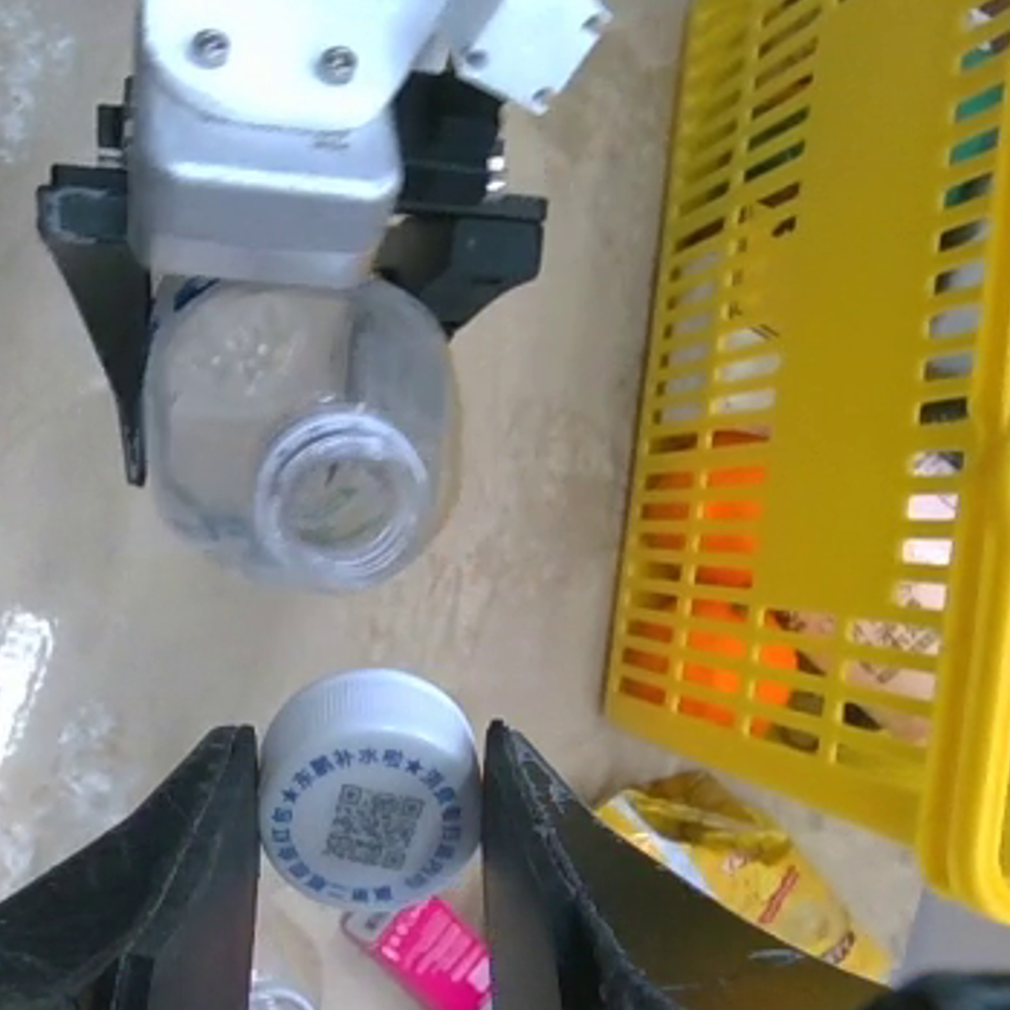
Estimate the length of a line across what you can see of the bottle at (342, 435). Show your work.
Real span ≈ 6.1 cm
Edge pixels: (146, 435), (455, 435)
Apparent span = 455 − 146 = 309 px
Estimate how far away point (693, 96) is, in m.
0.564
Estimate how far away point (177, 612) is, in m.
0.481
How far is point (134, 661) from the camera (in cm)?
47.4
